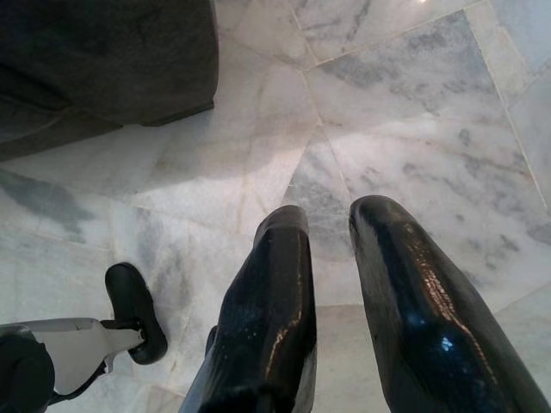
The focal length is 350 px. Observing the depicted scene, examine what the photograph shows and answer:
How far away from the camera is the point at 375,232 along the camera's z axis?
7.5 centimetres

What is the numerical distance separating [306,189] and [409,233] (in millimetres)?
575

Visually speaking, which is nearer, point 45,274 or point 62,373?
point 62,373

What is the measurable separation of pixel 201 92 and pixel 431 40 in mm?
449

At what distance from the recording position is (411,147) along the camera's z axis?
2.097 feet

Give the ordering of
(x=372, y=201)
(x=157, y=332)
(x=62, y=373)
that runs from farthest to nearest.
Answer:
1. (x=157, y=332)
2. (x=62, y=373)
3. (x=372, y=201)

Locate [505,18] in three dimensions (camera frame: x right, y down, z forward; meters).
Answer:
(0.440, -0.346, 0.643)

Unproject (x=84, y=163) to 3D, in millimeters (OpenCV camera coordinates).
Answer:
(-359, -72, 653)

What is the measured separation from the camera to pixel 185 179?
2.119 feet

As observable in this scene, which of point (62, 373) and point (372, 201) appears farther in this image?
point (62, 373)

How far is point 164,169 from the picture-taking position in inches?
25.52

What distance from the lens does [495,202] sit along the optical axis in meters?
0.636

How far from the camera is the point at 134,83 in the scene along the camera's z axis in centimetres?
42.4

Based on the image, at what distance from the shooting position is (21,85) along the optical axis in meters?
0.358

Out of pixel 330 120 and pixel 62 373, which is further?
pixel 330 120

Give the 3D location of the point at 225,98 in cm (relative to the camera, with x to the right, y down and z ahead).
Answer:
(-9.0, -19.4, 64.4)

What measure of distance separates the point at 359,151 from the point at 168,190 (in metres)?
0.365

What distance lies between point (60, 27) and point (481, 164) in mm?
671

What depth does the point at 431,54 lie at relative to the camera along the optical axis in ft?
2.111

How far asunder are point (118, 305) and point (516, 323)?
741 mm

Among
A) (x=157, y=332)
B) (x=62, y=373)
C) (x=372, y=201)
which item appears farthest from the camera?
(x=157, y=332)

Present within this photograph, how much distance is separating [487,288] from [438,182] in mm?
219

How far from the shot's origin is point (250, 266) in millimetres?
68
